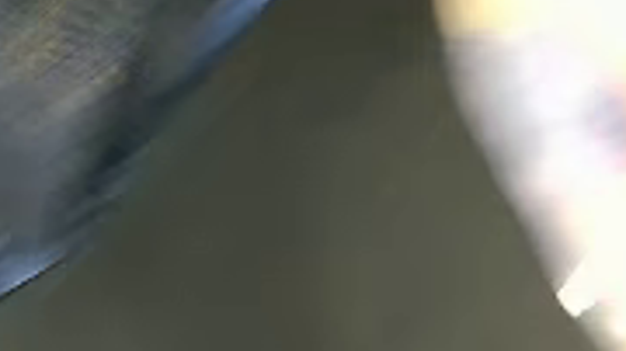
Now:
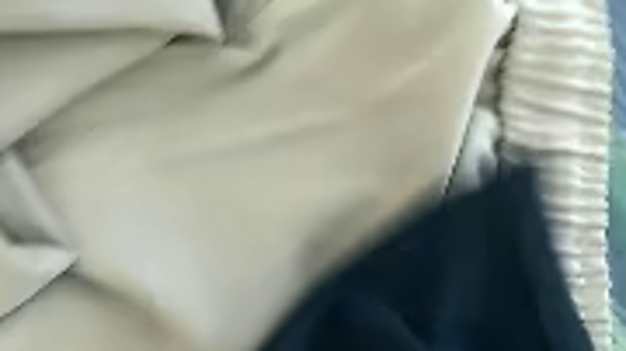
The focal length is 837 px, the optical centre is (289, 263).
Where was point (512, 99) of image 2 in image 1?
out of view
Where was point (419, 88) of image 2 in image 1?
out of view
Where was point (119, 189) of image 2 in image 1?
out of view
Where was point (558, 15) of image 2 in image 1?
out of view
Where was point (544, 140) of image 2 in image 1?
out of view
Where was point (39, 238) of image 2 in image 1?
out of view
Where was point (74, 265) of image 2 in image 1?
out of view
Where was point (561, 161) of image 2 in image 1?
out of view
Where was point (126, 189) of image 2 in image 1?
out of view
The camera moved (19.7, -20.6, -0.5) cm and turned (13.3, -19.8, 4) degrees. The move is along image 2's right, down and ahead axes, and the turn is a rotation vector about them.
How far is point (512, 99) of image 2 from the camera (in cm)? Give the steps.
Same point in image 1: out of view, so can't triangulate
Depth by eye: about 28.1 cm
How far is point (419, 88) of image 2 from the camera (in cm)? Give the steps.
Same point in image 1: out of view, so can't triangulate
Depth by eye: about 26.8 cm
